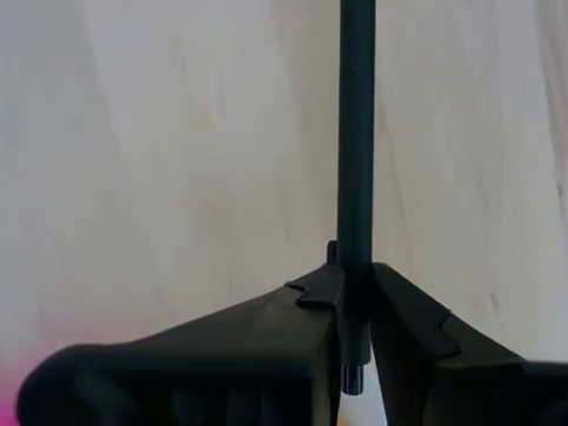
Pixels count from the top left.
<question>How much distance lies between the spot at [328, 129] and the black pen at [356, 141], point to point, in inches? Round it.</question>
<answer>Approximately 4 inches</answer>
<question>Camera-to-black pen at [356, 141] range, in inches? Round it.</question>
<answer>Approximately 4 inches</answer>
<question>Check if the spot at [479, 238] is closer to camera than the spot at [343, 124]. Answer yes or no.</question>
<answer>No</answer>
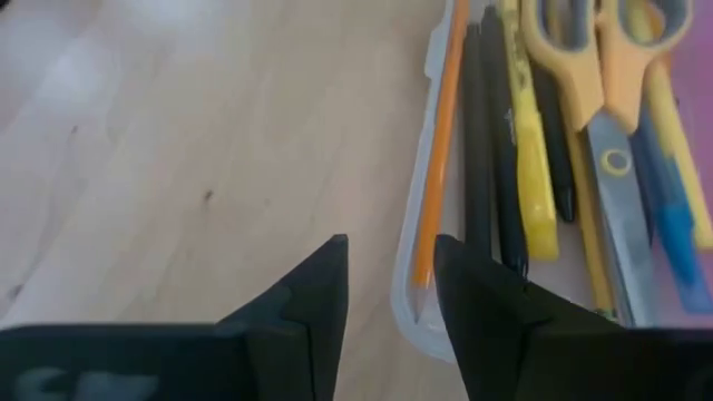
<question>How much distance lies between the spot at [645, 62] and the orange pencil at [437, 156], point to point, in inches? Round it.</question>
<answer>Approximately 4 inches</answer>
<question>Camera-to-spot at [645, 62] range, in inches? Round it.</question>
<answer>Approximately 6 inches</answer>
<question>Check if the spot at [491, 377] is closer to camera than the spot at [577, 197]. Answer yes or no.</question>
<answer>Yes</answer>
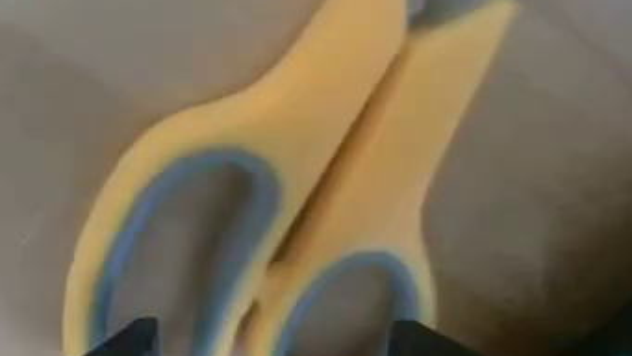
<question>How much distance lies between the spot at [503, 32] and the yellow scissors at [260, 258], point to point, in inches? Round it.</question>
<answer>Approximately 2 inches</answer>
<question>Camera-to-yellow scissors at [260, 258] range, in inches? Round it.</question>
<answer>Approximately 4 inches</answer>
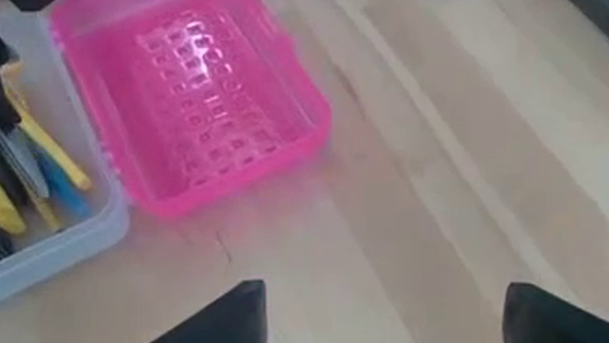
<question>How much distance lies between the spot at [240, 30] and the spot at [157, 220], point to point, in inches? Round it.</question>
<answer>Approximately 7 inches</answer>
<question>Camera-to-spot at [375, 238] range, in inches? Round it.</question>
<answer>Approximately 14 inches</answer>
